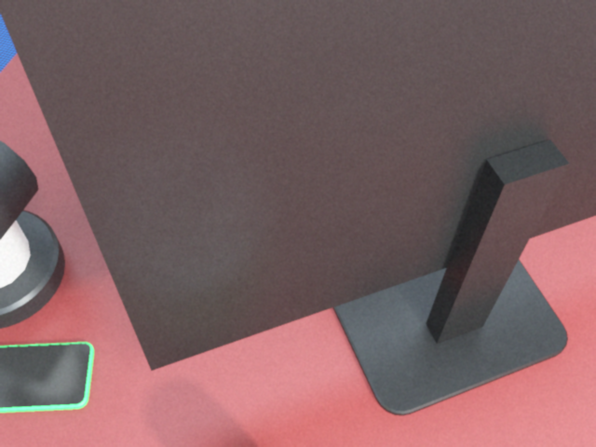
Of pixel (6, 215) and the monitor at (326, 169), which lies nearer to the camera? The monitor at (326, 169)
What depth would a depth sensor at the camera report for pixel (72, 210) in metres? Roughly 0.813 metres
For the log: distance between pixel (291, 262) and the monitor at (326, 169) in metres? Roughly 0.102 metres
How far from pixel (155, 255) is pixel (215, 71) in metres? Roughly 0.151 metres
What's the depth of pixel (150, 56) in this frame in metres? Roughly 0.315 metres
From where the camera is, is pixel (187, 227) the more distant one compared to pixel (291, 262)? No
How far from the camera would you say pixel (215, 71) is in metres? Roughly 0.337 metres
